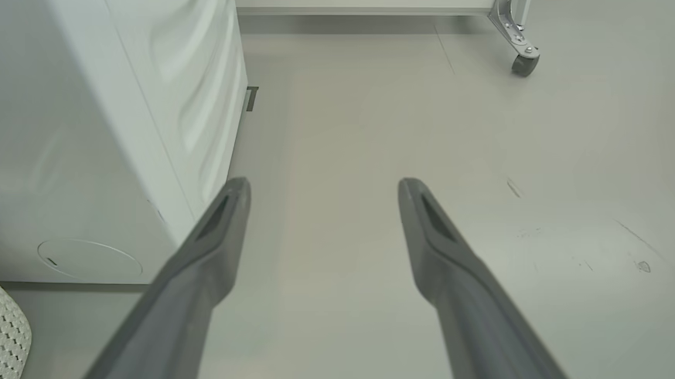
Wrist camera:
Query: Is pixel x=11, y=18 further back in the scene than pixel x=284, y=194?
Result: No.
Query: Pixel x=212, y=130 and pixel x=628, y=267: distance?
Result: 58.4 cm
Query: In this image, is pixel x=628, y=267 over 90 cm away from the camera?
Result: No.
